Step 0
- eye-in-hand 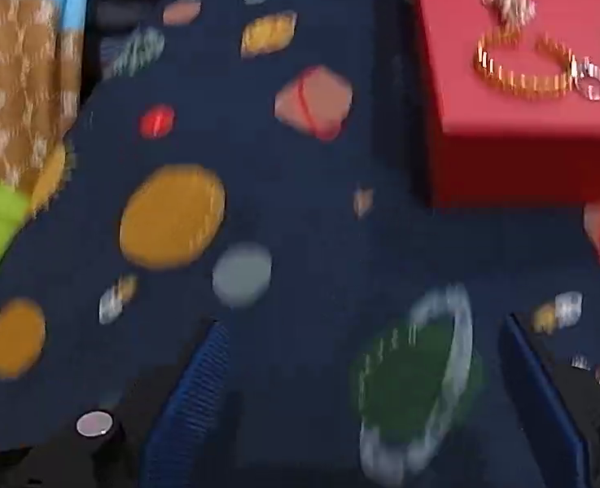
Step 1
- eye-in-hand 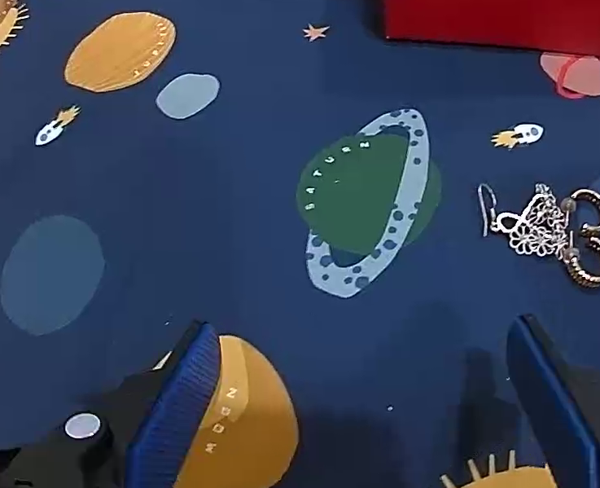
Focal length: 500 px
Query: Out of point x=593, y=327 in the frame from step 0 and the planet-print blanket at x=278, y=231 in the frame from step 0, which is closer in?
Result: point x=593, y=327 in the frame from step 0
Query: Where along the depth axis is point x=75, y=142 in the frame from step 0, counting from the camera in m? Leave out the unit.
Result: 0.267
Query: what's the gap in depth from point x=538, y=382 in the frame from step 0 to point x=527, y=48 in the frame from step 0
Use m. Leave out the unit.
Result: 0.170
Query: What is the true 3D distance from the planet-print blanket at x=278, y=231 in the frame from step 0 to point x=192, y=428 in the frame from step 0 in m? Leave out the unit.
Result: 0.124
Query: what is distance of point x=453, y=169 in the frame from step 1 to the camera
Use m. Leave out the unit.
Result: 0.163
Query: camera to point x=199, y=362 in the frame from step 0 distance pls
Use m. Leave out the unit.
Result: 0.104
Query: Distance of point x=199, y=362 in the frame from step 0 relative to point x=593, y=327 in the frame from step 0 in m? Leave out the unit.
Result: 0.147
